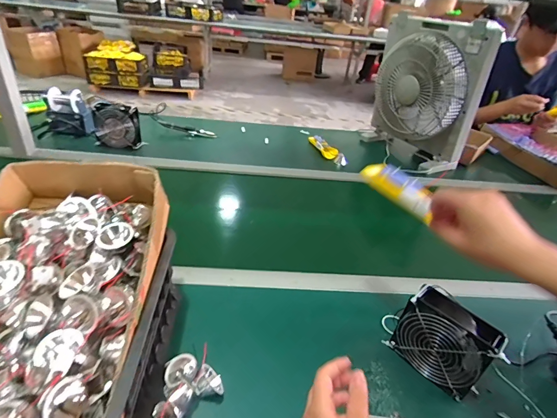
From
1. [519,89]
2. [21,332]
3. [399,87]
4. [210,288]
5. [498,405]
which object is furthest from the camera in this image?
[519,89]

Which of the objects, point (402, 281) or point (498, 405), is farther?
point (402, 281)

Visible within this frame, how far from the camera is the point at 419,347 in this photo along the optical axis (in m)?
0.51

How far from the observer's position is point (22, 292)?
409 mm

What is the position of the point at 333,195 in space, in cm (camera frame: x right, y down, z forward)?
(16.9, -4.1, 109.2)

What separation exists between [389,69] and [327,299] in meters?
0.83

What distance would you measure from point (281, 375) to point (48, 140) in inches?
37.51

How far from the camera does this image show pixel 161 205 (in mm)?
508

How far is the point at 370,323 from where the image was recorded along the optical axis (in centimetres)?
59.5

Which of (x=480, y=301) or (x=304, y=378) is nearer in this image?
(x=304, y=378)

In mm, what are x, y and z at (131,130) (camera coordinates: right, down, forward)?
(-423, -227, 1024)

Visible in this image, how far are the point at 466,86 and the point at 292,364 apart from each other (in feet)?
2.84

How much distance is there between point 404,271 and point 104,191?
98.3cm

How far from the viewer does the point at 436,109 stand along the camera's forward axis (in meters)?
1.09

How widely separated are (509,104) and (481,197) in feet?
3.45

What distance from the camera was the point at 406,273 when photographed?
3.912 feet

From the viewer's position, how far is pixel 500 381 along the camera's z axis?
0.53 m

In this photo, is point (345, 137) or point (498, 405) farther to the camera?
point (345, 137)

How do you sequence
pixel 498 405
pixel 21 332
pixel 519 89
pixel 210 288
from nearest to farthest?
1. pixel 21 332
2. pixel 498 405
3. pixel 210 288
4. pixel 519 89

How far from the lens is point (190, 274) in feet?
2.13

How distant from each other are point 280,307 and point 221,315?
10.0cm

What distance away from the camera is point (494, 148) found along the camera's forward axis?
1.19 metres

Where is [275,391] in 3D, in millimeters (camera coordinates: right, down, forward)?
(-6, 291, 565)
